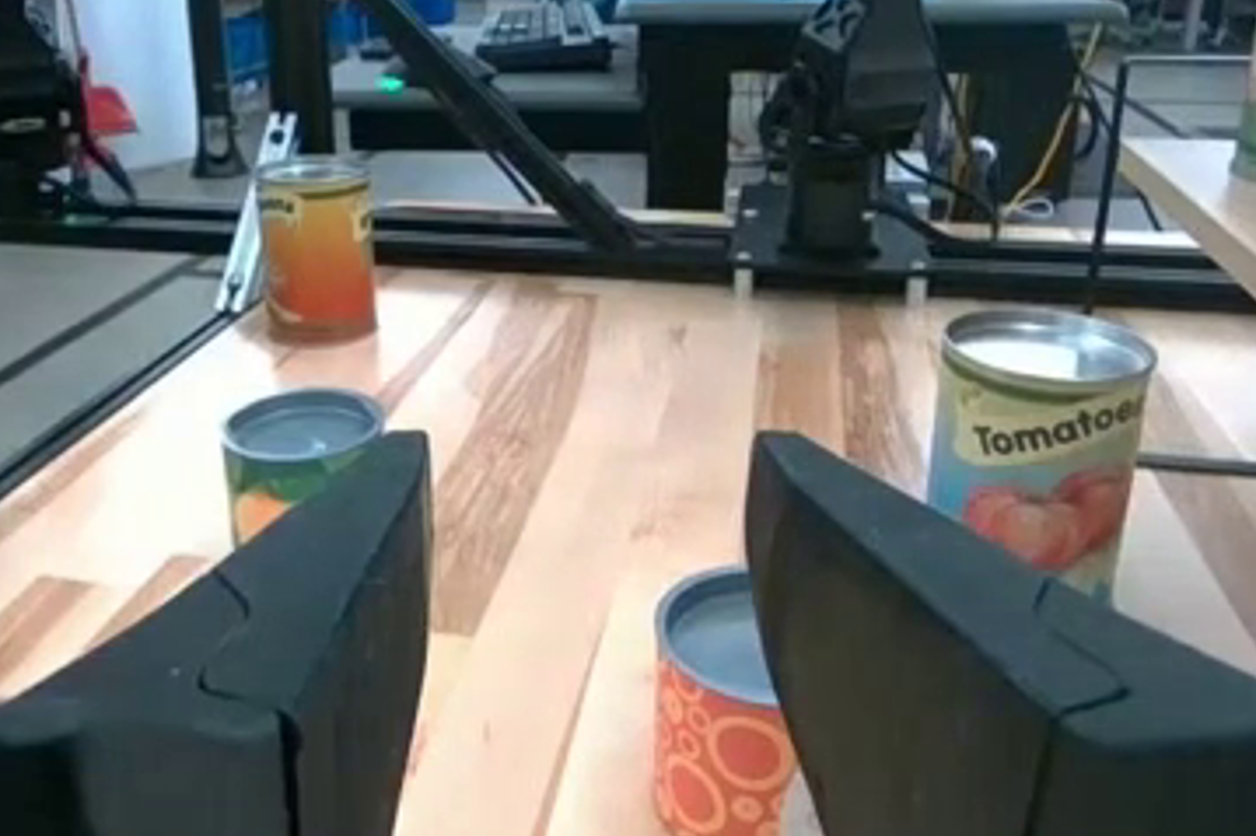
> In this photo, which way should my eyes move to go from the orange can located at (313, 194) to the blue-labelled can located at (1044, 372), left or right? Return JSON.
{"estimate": "right"}
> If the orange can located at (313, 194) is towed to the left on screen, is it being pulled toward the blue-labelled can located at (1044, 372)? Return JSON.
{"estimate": "no"}
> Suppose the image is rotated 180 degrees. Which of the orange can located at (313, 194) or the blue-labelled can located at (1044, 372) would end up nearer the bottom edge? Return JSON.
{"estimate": "the orange can"}
